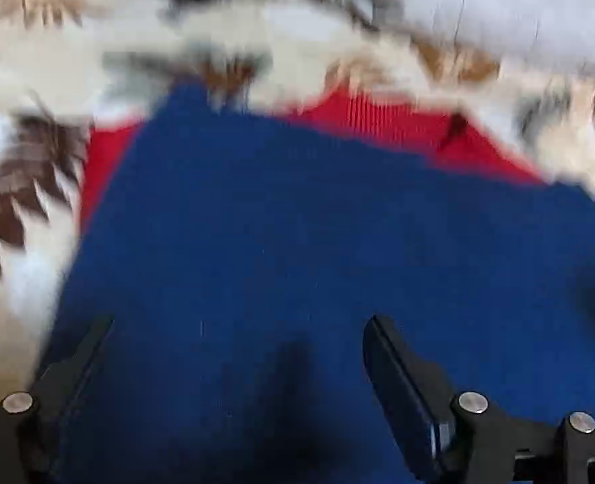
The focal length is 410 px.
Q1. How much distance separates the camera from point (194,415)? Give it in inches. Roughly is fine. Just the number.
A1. 6

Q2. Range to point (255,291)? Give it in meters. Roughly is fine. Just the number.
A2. 0.17

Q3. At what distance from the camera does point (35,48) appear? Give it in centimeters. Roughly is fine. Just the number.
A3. 27

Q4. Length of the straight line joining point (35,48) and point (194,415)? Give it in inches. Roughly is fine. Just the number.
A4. 13

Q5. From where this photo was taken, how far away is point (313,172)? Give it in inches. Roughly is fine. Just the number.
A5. 9

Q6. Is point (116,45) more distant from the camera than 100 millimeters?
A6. Yes.

